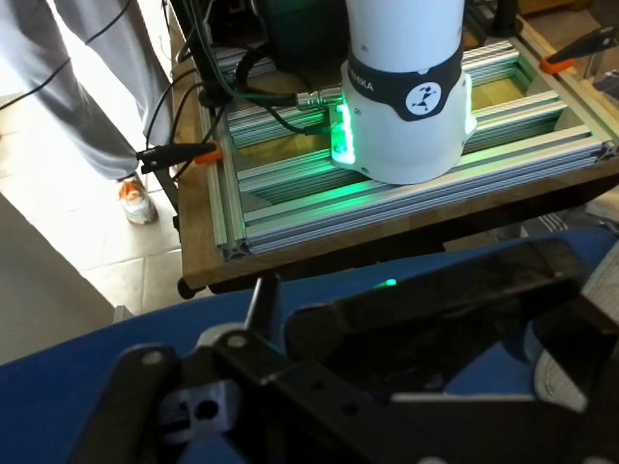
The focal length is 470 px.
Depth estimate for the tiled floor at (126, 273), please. Looks like 1.745 m.
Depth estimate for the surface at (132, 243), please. Looks like 1.827 m.
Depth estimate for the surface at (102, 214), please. Looks like 1.948 m.
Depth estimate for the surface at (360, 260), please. Looks like 0.668 m.
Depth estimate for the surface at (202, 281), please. Looks like 0.600 m.
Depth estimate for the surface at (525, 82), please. Looks like 0.700 m.
